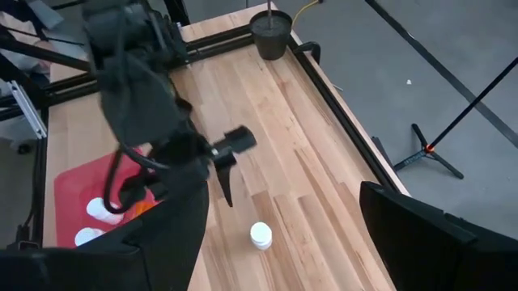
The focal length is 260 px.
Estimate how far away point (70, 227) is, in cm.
53.0
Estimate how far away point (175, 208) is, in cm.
7.9
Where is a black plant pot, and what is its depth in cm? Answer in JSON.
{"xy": [270, 35], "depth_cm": 70.5}
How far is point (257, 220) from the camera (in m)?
0.555
